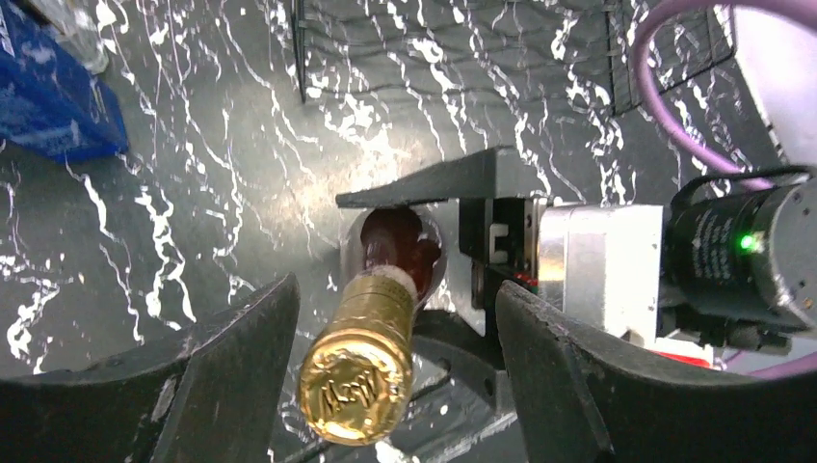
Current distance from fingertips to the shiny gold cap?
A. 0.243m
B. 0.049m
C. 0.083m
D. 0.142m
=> B
